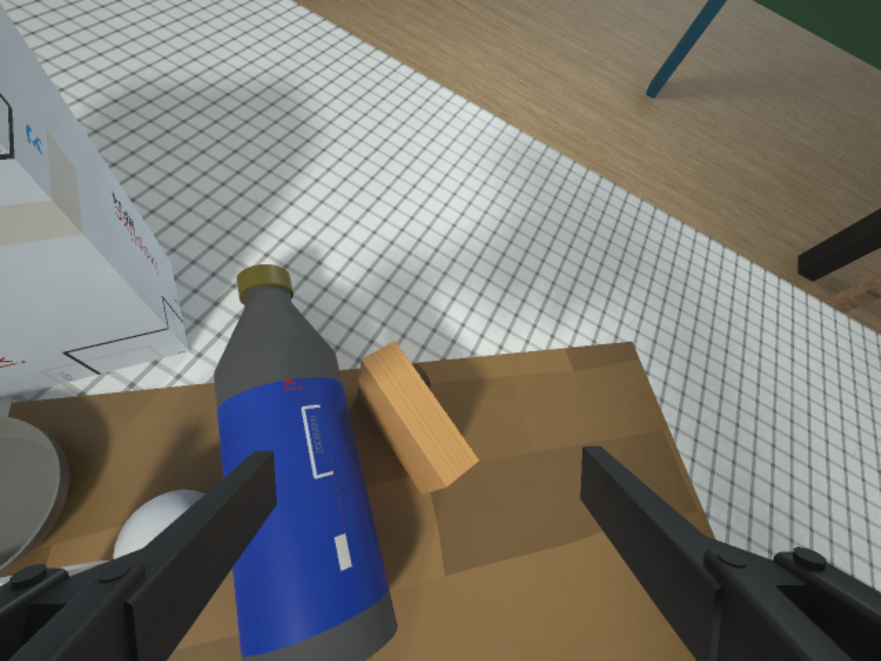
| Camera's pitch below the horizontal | 61 degrees |
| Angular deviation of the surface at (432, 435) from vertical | 90 degrees |
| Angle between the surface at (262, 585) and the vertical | 58 degrees |
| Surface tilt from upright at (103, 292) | 0 degrees |
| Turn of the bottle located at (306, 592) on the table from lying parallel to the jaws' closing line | 73 degrees |
